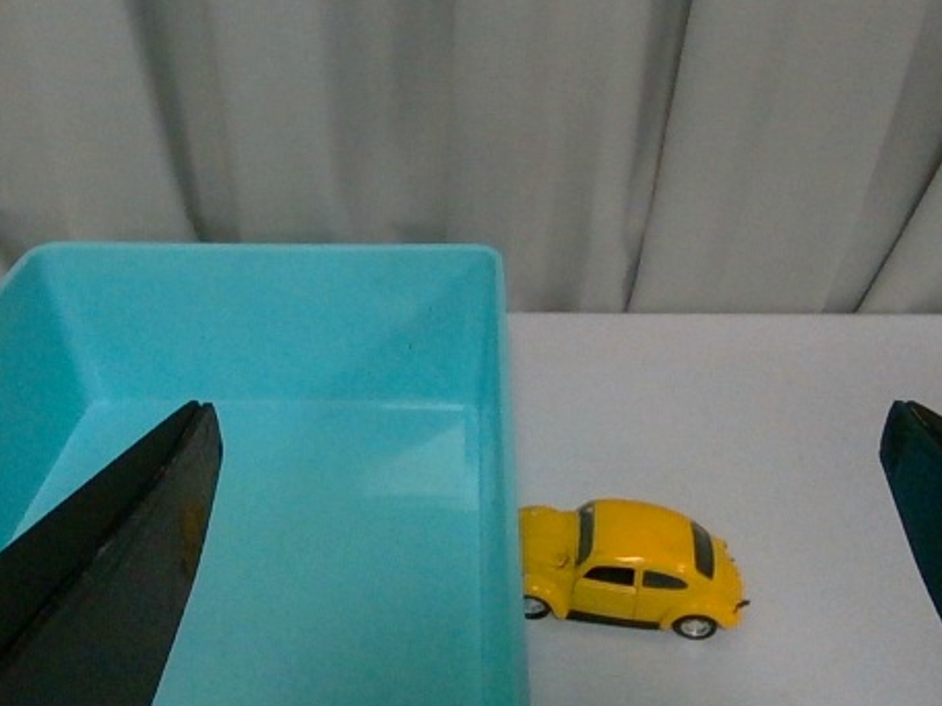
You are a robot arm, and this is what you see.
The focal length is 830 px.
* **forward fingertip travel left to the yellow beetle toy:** 14.8 centimeters
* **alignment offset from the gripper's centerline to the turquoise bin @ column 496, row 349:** right 0.6 centimeters and down 15.8 centimeters
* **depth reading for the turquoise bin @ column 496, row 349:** 36.7 centimeters
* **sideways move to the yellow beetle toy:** right 6.0 centimeters
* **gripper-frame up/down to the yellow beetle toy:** down 21.8 centimeters
